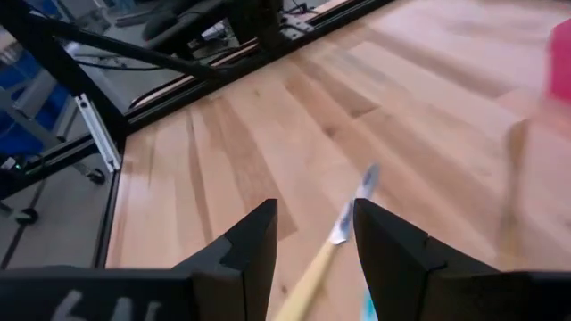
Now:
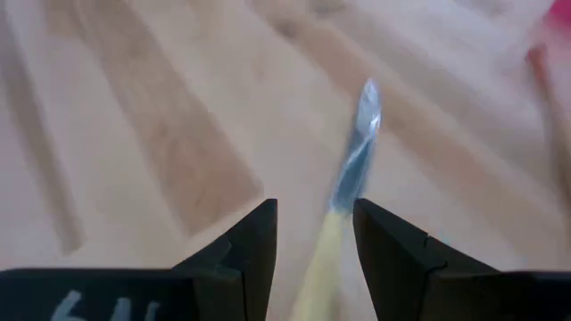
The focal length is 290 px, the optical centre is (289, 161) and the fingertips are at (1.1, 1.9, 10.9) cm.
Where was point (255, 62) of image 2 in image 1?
[308, 155]
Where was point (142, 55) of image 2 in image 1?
[250, 156]
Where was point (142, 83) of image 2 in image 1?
[247, 173]
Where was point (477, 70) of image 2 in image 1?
[461, 148]
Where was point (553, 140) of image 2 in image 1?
[506, 204]
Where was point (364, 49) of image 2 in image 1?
[378, 138]
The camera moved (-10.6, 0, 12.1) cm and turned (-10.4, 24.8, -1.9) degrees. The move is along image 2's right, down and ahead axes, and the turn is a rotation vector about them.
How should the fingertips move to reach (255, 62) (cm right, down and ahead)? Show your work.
Match in image 1: (308, 155)
Lens distortion: small
Corrected for the turn = (308, 155) rotated by (10.4, -24.8, 1.9) degrees = (177, 97)
Shift in x = 177 - 255 = -78 px
Pixels from centre = 177 - 289 = -112 px
Depth = (focal length * move right - pixels from centre * move ahead) / shift = (290 * (-10.6) - (-112) * 12.1) / (-78) = (-3074 - (-1355.2)) / (-78) = -1718.8 / (-78) = 22.0 cm
Right of the camera = (x - centre x) * depth / focal length = (255 - 289) * 22.0 / 290 = -2.6 cm
Down from the camera = (y - centre y) * depth / focal length = (62 - 161) * 22.0 / 290 = -7.5 cm
From the fingertips = (right, down, depth) - fingertips = (-2.6, -7.5, 22.0) - (1.1, 1.9, 10.9) = (-3.7, -9.4, 11.1) cm
Between the fingers? no
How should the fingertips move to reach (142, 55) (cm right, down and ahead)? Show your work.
Match in image 1: (250, 156)
Lens distortion: small
Corrected for the turn = (250, 156) rotated by (10.4, -24.8, 1.9) degrees = (103, 92)
Shift in x = 103 - 142 = -39 px
Pixels from centre = 103 - 289 = -186 px
Depth = (focal length * move right - pixels from centre * move ahead) / shift = (290 * (-10.6) - (-186) * 12.1) / (-39) = (-3074 - (-2250.6)) / (-39) = -823.4 / (-39) = 21.1 cm
Right of the camera: about -10.9 cm
Down from the camera: about -7.8 cm
From the fingertips = (right, down, depth) - fingertips = (-10.9, -7.8, 21.1) - (1.1, 1.9, 10.9) = (-12.0, -9.7, 10.2) cm
Between the fingers? no
